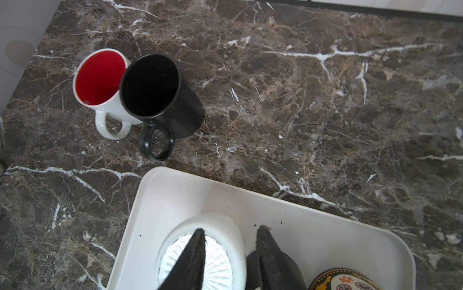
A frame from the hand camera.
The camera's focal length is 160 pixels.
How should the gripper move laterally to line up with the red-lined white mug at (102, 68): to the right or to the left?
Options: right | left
left
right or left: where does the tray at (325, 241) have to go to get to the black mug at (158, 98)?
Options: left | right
left
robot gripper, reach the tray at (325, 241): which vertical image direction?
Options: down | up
down
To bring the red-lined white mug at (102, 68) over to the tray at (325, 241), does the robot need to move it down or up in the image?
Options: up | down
down
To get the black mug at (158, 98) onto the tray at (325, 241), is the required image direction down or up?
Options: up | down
down
